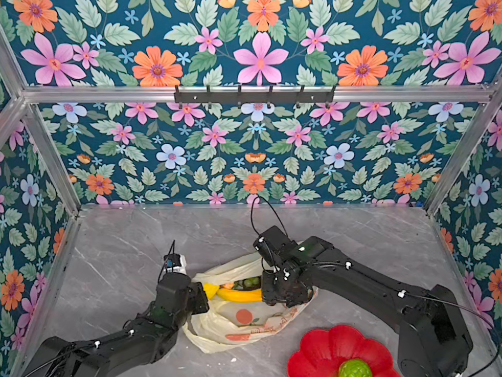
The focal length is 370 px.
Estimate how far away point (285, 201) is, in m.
1.254
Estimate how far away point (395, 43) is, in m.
0.867
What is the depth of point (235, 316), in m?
0.972
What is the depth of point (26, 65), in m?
0.903
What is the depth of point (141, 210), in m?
1.232
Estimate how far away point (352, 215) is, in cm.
123.7
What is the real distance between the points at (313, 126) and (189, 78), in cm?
36.3
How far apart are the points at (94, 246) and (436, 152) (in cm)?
106.0
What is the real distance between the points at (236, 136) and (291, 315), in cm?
52.2
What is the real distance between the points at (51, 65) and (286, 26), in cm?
56.4
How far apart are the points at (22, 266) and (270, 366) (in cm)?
70.5
